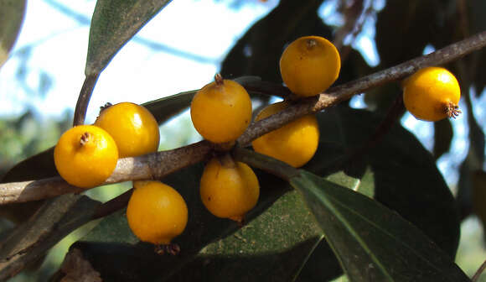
closer to camera (the ripe yellow fruit at column 221, row 111 vs point column 59, row 206):
the ripe yellow fruit at column 221, row 111
distance camera to the cluster of yellow fruit at column 224, row 127:
0.10 m
point-to-point distance point column 142, row 194–point column 224, row 89:
0.02 m
